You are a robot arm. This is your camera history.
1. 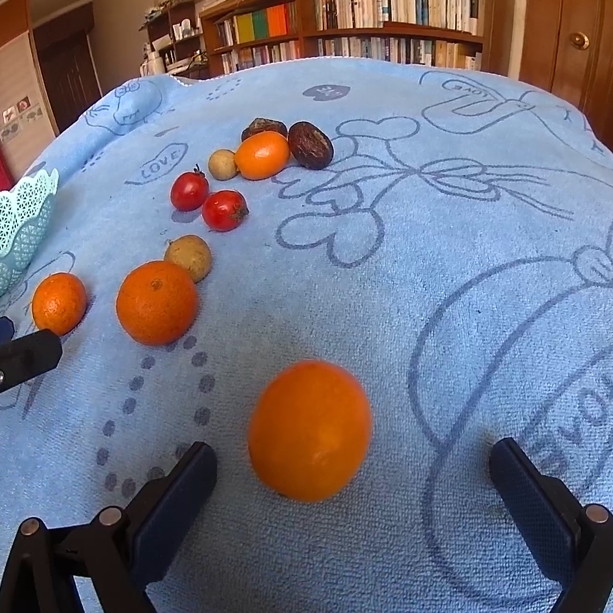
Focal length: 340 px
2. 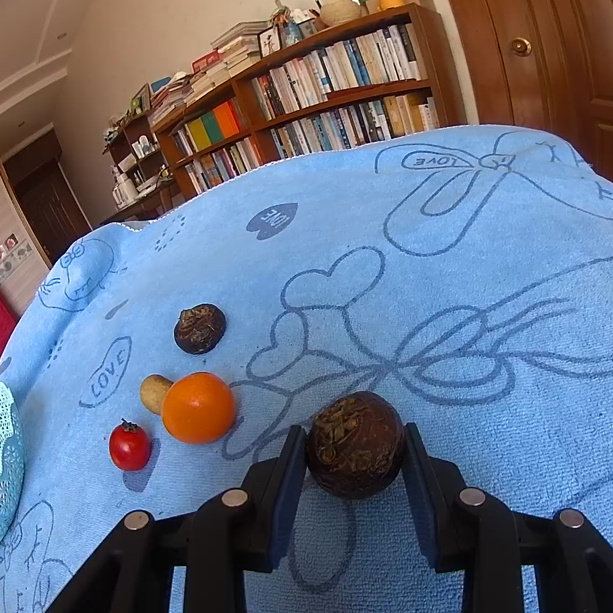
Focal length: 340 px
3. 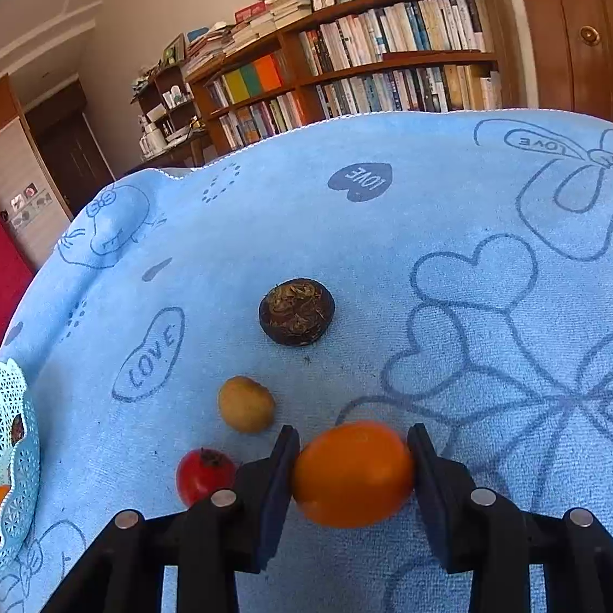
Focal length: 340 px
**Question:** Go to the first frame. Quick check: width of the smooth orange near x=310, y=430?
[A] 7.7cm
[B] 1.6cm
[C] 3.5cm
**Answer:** [C]

